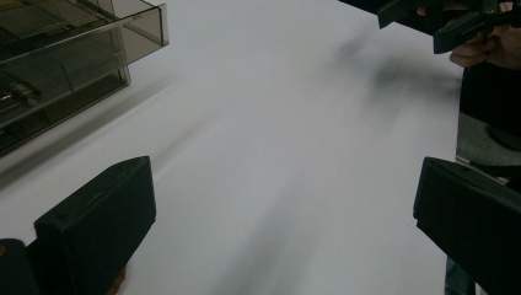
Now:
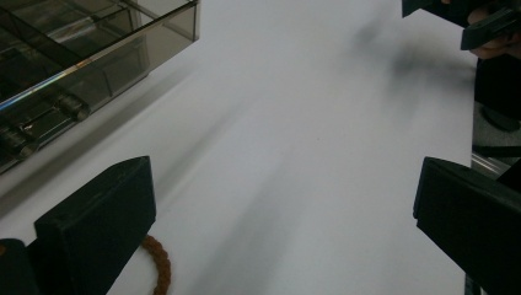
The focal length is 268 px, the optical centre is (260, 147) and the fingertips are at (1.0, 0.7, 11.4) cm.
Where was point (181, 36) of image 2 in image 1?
[150, 41]
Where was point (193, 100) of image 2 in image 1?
[170, 108]
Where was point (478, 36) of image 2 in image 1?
[449, 39]
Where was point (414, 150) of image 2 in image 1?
[398, 157]
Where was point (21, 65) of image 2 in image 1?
out of view
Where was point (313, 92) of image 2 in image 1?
[292, 101]
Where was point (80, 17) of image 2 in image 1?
[52, 23]
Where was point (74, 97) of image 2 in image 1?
[27, 85]
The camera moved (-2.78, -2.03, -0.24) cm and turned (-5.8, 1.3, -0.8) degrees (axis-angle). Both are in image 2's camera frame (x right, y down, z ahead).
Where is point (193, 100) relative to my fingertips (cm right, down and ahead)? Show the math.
Same point in image 1: (170, 108)
Lens distortion: small
Without the rotation = (170, 108) rotated by (5.8, -1.3, 0.8) degrees = (162, 78)
Parallax in x = 162 - 193 = -31 px
Pixels from centre = 162 - 260 = -98 px
Depth = (focal length × move right - pixels from centre × move ahead) / parallax = (268 × (-2.78) - (-98) × (-0.24)) / (-31) = (-745.04 - 23.52) / (-31) = -768.56 / (-31) = 24.8 cm
Right of the camera = (x - centre x) × depth / focal length = (193 - 260) × 24.8 / 268 = -6.2 cm
Down from the camera = (y - centre y) × depth / focal length = (100 - 147) × 24.8 / 268 = -4.3 cm
From the fingertips = (right, down, depth) - fingertips = (-6.2, -4.3, 24.8) - (1.0, 0.7, 11.4) = (-7.2, -5.0, 13.4) cm
Between the fingers? no
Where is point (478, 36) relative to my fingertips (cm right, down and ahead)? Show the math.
Same point in image 1: (449, 39)
Lens distortion: small
Without the rotation = (449, 39) rotated by (5.8, -1.3, 0.8) degrees = (450, 11)
Parallax in x = 450 - 478 = -28 px
Pixels from centre = 450 - 260 = 190 px
Depth = (focal length × move right - pixels from centre × move ahead) / parallax = (268 × (-2.78) - 190 × (-0.24)) / (-28) = (-745.04 - (-45.6)) / (-28) = -699.44 / (-28) = 25.0 cm
Right of the camera ≈ 20.6 cm
Down from the camera ≈ -10.5 cm
From the fingertips = (right, down, depth) - fingertips = (20.6, -10.5, 25.0) - (1.0, 0.7, 11.4) = (19.6, -11.2, 13.6) cm
Between the fingers? no
